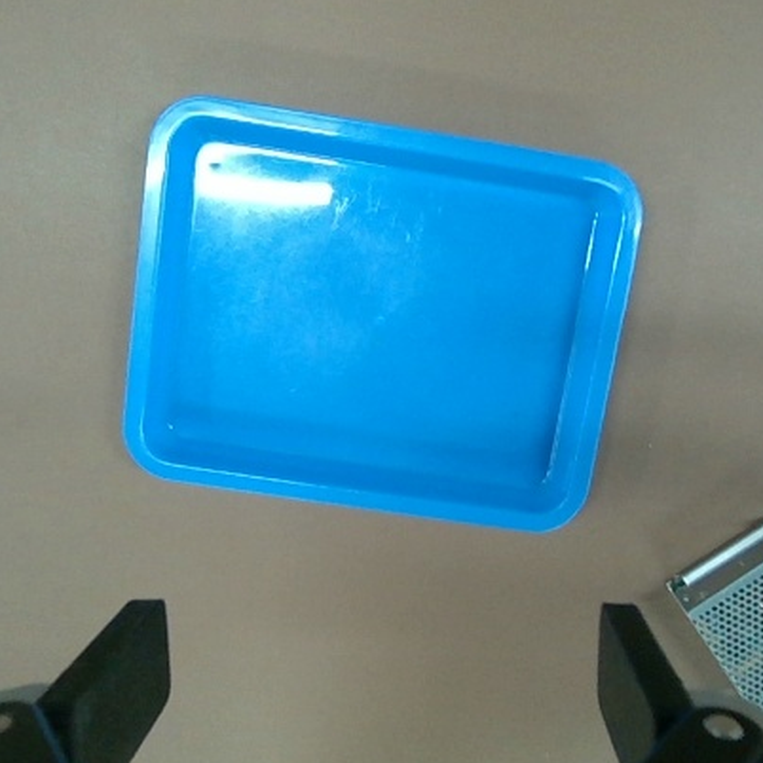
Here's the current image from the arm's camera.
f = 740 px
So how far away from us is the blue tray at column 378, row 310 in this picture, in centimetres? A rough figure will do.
Estimated at 53 centimetres.
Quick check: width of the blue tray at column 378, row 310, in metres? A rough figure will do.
The blue tray at column 378, row 310: about 0.33 metres.
